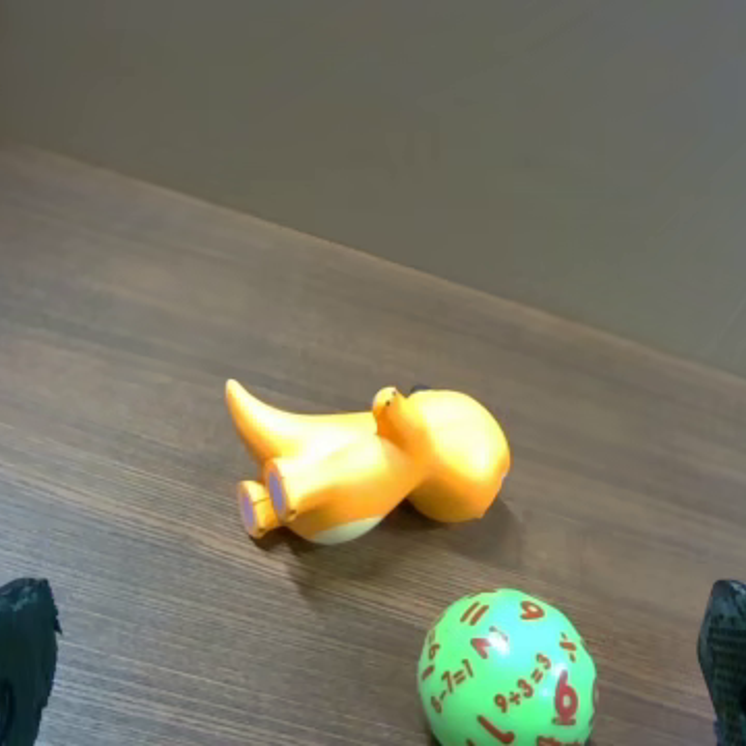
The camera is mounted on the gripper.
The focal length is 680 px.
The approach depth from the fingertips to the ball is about 0.089 meters.
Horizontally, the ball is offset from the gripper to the right.
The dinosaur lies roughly 0.204 meters from the fingertips.
